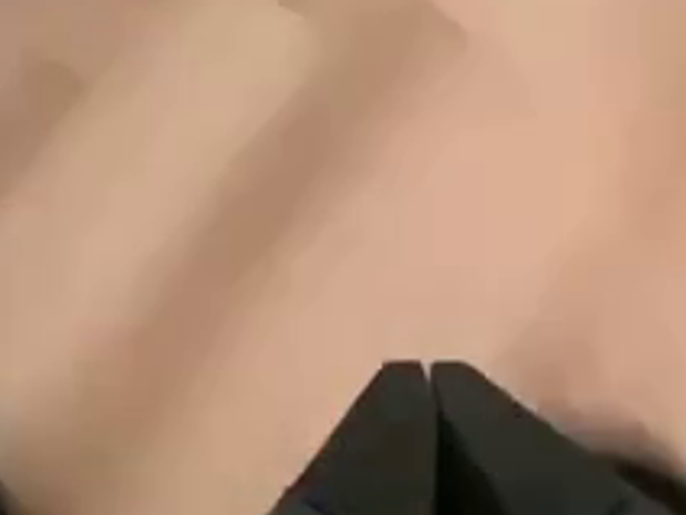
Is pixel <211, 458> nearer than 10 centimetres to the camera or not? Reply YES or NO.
NO
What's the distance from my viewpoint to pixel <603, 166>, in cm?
28.0
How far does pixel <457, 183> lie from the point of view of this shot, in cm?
27.7
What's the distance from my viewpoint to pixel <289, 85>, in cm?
28.1
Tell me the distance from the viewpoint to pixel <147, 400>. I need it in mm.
258
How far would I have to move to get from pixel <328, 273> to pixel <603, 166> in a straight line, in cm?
7.9
